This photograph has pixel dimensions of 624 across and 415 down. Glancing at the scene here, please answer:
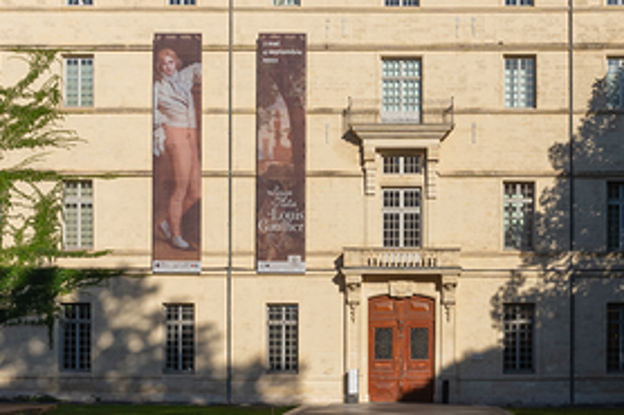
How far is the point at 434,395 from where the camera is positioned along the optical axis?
1243 inches

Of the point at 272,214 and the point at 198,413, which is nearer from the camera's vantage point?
the point at 198,413

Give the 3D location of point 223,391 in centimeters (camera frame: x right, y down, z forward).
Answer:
(-289, 609, 3230)

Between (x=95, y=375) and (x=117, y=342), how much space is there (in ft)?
4.30

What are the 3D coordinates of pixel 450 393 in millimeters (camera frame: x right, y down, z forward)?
(4618, 6166, 31506)

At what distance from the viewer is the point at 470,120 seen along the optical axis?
31.7 metres

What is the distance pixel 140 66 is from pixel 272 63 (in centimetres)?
456

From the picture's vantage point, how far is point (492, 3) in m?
31.9

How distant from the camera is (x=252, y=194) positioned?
3222 cm

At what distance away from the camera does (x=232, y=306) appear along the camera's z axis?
32.3 meters

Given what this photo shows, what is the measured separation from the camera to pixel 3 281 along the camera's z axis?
107 feet

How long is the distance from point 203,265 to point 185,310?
167 centimetres

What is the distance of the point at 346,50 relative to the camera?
106 feet

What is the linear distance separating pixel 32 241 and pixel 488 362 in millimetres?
15729

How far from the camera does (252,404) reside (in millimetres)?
31914

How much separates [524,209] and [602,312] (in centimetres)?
436

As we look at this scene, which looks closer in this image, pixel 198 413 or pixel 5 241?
pixel 198 413

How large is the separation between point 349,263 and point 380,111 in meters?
5.26

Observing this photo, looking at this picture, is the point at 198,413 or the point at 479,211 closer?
the point at 198,413

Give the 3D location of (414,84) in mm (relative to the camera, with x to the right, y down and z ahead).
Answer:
(3525, -4254, 32161)

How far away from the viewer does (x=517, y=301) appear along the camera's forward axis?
31706 millimetres
